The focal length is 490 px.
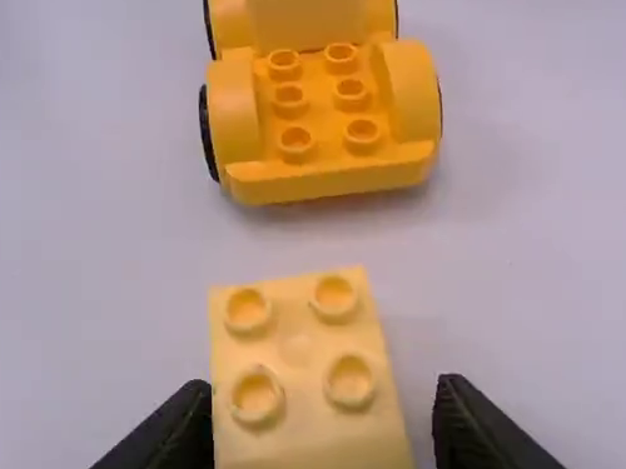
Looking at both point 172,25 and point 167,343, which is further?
point 172,25

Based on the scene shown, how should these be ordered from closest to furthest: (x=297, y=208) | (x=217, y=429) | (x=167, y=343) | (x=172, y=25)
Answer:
(x=217, y=429) < (x=167, y=343) < (x=297, y=208) < (x=172, y=25)

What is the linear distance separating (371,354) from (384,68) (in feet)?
0.24

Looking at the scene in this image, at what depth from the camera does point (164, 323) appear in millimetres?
118

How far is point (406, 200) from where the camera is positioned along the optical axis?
0.13 metres

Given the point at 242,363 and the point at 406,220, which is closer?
the point at 242,363

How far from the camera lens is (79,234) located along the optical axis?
13.5 centimetres

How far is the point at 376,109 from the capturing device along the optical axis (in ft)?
0.41

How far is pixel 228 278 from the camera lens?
0.12m

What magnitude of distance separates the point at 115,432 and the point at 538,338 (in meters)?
0.09

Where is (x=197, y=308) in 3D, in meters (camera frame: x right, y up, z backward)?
(-0.028, -0.018, -0.120)

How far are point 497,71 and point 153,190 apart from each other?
11.8 centimetres

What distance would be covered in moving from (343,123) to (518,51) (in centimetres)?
8.5

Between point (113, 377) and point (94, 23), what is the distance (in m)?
0.15

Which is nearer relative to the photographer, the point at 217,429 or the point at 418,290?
the point at 217,429

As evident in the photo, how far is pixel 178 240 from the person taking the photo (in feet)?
0.43

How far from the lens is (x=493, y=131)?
0.15 m

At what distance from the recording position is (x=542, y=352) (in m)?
0.11

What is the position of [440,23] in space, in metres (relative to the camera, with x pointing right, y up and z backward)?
(0.047, 0.079, -0.180)

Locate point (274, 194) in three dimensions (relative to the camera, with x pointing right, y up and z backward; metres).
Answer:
(-0.009, 0.010, -0.120)

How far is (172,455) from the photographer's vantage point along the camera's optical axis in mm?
72

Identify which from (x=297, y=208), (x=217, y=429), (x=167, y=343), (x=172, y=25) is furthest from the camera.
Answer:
(x=172, y=25)

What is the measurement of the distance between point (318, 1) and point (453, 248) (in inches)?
3.00
